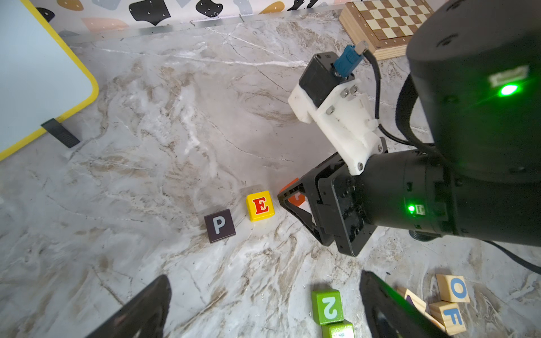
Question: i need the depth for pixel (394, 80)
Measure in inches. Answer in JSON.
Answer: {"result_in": 15.2}

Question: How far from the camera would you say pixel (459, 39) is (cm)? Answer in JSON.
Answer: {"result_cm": 6.7}

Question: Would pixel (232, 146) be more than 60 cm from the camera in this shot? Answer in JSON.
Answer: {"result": false}

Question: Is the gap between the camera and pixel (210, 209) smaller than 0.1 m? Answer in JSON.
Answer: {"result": false}

